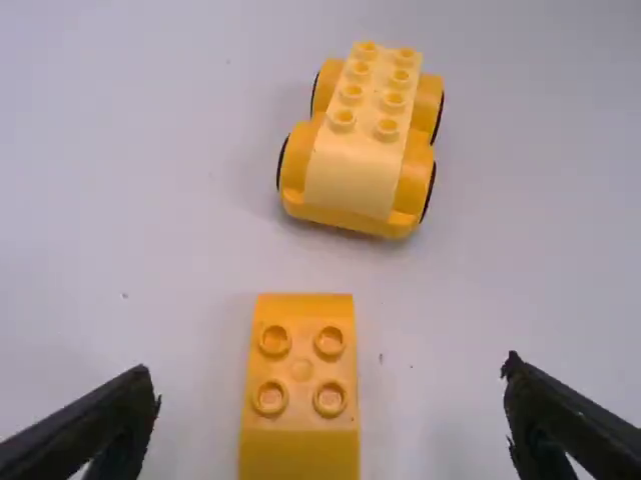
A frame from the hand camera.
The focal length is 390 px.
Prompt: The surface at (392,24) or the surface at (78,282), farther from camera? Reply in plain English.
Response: Of the surface at (392,24) and the surface at (78,282), the one farther from the camera is the surface at (392,24).

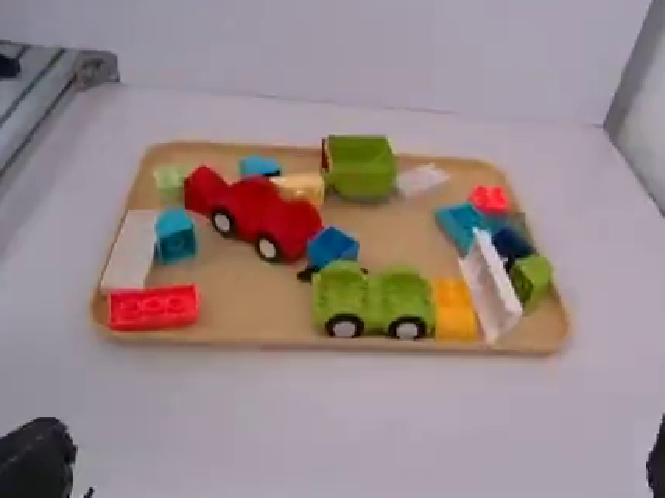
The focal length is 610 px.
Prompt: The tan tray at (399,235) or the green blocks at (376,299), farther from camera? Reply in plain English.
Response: Of the tan tray at (399,235) and the green blocks at (376,299), the one farther from the camera is the tan tray.

